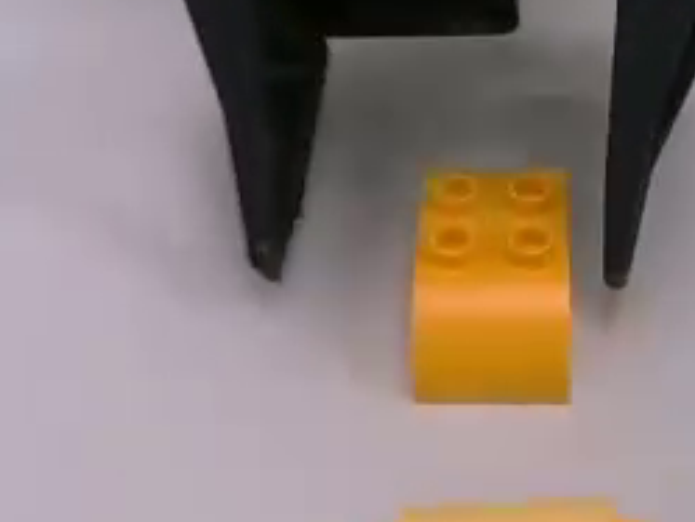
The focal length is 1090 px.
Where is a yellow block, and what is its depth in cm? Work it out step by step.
Pixel: (489, 263)
Edges: (414, 286), (568, 286)
Apparent size = 568 - 414 = 154 px
Physical size ≈ 3.0 cm
Depth = focal length * physical size / apparent size = 1090 * 3.0 / 154 = 21.2 cm
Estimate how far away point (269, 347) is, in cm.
23.7
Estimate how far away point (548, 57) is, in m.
0.31
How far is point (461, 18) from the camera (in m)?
0.27
